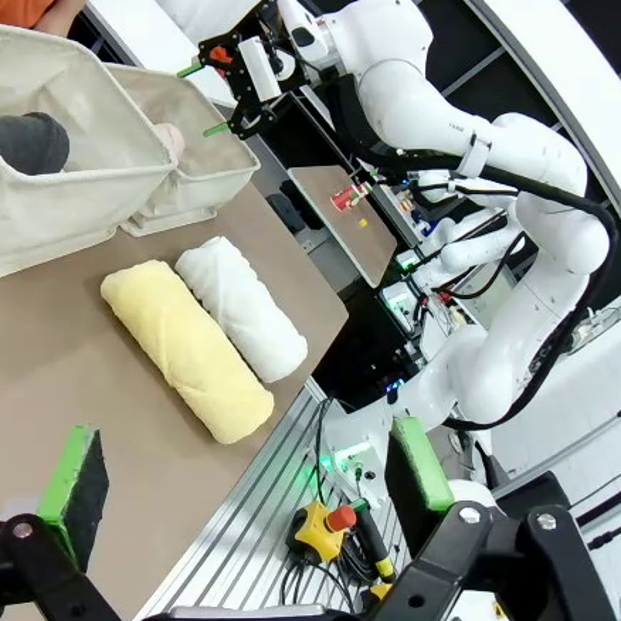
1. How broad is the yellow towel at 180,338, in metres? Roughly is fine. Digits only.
0.08
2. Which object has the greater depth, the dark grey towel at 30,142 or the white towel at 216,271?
white towel
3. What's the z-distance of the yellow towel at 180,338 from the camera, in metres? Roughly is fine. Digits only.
0.53
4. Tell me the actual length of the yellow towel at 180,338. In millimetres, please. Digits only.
212
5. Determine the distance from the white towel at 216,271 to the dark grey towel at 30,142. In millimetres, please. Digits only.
287
